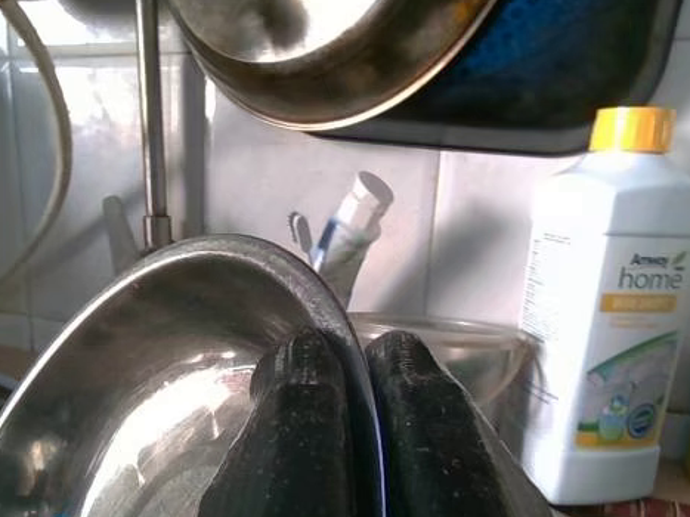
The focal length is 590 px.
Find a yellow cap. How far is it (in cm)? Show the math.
Position in the image: (621, 127)
Opposite edges: (631, 150), (633, 107)
Size in the image = sqrt((633 - 631)^2 + (150 - 107)^2) = 43 px
Real size ≈ 2.3 cm
Depth = focal length * real size / size in the image = 590 * 2.3 / 43 = 31.6 cm
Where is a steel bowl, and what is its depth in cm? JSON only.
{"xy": [99, 458], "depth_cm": 19.2}
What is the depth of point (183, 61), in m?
0.468
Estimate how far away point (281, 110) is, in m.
0.405
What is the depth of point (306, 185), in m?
0.461
